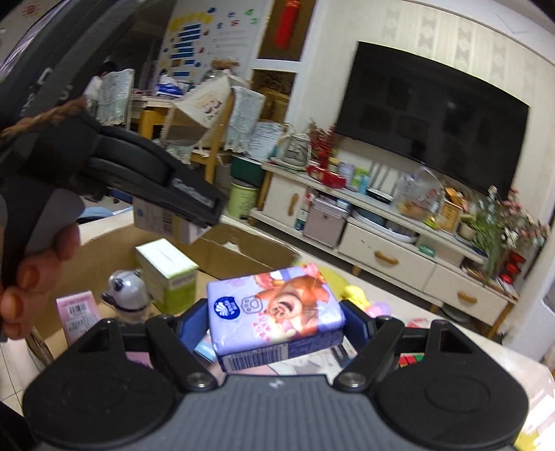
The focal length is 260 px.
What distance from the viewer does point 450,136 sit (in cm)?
115.6

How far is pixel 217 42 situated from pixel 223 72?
3.006 feet

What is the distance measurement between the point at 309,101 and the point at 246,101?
432 mm

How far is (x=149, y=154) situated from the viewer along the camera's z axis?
131 mm

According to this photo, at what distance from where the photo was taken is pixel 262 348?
0.11 metres

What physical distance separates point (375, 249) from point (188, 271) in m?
1.18

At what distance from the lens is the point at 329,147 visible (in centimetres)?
151.3

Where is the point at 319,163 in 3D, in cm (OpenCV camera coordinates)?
(26.2, -49.4, 153.0)

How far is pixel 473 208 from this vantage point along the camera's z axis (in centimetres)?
122.2

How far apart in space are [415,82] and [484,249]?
1.05 m

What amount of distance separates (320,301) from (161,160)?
11.9cm

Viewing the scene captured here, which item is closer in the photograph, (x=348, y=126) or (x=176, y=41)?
(x=348, y=126)

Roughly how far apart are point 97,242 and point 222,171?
1.74 meters

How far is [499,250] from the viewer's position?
1.04m

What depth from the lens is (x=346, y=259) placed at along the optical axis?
55.23 inches

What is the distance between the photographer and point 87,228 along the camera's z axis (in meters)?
0.43

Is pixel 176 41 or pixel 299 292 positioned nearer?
pixel 299 292

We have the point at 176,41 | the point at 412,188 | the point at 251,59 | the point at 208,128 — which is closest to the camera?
the point at 412,188

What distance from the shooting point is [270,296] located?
12.2 centimetres

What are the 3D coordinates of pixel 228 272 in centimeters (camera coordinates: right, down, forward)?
(-7.5, 4.5, 39.9)

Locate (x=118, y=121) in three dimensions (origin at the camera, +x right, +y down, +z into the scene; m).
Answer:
(-0.929, -0.716, 1.186)

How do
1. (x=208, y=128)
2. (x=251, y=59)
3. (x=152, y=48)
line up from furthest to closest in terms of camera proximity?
(x=152, y=48) > (x=251, y=59) > (x=208, y=128)

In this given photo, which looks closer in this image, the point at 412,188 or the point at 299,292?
the point at 299,292
